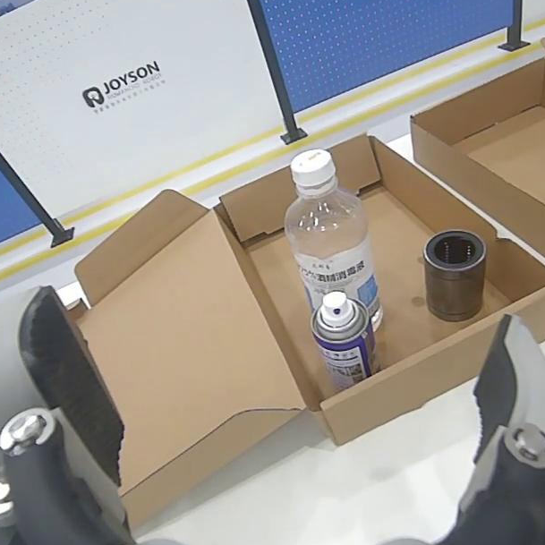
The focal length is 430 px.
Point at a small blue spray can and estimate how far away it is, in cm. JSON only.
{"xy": [344, 340], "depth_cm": 30.4}
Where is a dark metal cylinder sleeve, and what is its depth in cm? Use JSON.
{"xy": [455, 272], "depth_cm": 35.0}
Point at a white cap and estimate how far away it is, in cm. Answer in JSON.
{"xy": [313, 170], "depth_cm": 29.8}
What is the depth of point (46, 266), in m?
2.246
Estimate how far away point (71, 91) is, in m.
2.084
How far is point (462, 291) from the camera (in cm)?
36.5
